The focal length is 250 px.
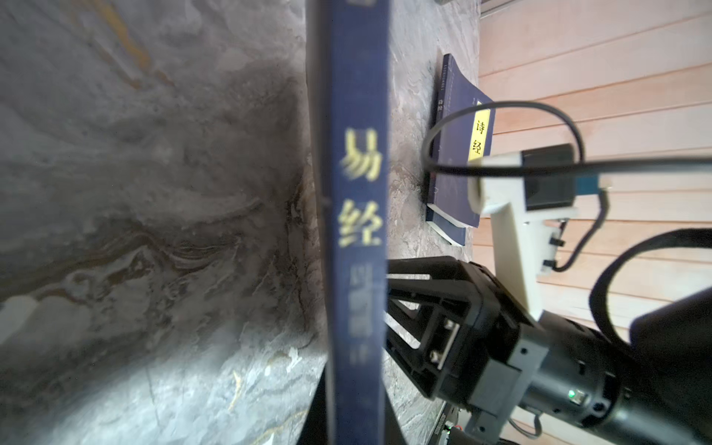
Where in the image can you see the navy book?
(356, 231)

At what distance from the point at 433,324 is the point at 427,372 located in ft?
0.089

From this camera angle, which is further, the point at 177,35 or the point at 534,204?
the point at 534,204

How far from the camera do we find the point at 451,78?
316 mm

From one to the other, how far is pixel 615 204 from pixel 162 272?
0.712 m

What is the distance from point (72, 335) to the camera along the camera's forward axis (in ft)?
0.263

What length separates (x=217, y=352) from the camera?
118 millimetres

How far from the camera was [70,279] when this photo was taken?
7.9cm

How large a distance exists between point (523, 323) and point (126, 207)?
18.6cm

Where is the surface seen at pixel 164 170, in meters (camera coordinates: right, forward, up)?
(-0.073, 0.097, 0.021)

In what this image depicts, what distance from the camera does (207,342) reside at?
0.114 metres

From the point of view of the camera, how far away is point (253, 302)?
0.131m

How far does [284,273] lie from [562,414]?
0.171 metres

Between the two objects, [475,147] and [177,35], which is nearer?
[177,35]

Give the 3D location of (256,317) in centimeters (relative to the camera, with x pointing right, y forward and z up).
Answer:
(-5.0, 13.3, -4.5)

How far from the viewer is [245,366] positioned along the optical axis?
0.130 metres

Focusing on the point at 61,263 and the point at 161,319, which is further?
the point at 161,319

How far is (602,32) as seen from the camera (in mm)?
448
